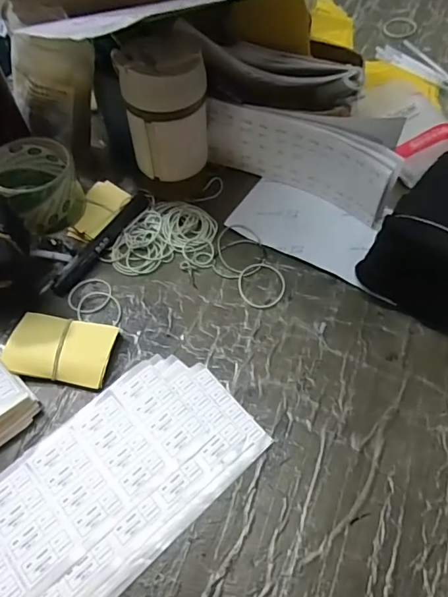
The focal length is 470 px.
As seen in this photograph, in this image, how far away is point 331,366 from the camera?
0.426m

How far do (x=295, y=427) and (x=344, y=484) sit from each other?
0.190ft

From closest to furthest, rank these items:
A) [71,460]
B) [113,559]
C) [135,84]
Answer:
[113,559] < [71,460] < [135,84]

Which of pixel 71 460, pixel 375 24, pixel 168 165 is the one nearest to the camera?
pixel 71 460

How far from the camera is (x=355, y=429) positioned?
394 mm

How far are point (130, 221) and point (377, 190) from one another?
26.1 centimetres

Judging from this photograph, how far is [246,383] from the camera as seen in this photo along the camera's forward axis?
1.369ft

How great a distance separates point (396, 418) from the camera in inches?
15.74

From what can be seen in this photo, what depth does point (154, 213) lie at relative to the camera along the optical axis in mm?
512

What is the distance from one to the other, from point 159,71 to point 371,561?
0.439m

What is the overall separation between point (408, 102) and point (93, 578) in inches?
24.19

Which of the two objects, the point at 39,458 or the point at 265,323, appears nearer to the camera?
the point at 39,458

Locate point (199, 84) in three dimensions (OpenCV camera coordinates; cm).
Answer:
(-2.4, -20.5, 44.6)

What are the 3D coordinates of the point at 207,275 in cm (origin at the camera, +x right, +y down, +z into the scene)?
(-1.7, -2.4, 48.2)

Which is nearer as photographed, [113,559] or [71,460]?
[113,559]

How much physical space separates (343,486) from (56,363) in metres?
0.264

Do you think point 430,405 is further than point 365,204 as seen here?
No

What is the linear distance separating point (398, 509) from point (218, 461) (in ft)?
0.473

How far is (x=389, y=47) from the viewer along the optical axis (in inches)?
27.06

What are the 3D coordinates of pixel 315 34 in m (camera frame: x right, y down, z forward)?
(0.138, -0.399, 0.704)

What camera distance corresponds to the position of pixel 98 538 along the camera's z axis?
34.7cm

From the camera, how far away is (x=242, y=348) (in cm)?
43.6

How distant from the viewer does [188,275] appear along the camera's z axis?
0.481 m
